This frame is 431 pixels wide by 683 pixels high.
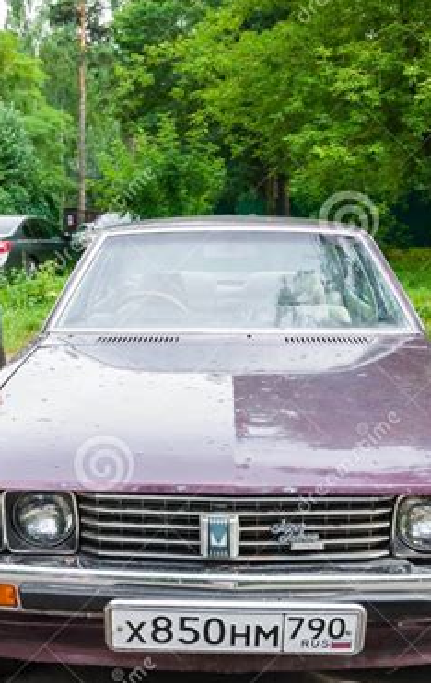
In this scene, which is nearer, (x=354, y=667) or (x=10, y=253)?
(x=354, y=667)

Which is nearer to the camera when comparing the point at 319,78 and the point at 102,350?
the point at 102,350

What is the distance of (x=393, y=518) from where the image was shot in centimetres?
247

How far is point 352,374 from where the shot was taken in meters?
3.21

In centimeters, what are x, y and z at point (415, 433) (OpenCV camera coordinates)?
(59, 27, 270)

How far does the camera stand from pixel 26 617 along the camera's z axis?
246 cm

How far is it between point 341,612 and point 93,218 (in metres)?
31.3

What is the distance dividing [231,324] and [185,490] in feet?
4.74

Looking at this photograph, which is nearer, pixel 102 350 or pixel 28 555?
pixel 28 555

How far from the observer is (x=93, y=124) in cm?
5853

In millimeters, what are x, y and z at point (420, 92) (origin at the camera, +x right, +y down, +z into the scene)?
(3089, -3734, 13851)

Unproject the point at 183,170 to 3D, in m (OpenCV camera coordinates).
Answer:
(-0.75, -3.99, 21.55)

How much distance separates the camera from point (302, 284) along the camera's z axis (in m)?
3.97

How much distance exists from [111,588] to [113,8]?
162 feet

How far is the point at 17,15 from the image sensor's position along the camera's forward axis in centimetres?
6606

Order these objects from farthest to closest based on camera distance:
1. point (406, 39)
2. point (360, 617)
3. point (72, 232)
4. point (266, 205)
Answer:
1. point (266, 205)
2. point (72, 232)
3. point (406, 39)
4. point (360, 617)

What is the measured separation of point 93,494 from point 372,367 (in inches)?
50.5

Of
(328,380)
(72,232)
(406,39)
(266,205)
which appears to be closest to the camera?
(328,380)

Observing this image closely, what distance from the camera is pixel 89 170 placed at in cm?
5341

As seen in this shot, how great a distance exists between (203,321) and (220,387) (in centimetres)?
81

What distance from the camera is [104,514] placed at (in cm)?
247

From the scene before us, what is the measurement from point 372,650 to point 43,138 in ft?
163

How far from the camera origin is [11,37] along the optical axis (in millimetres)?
48198
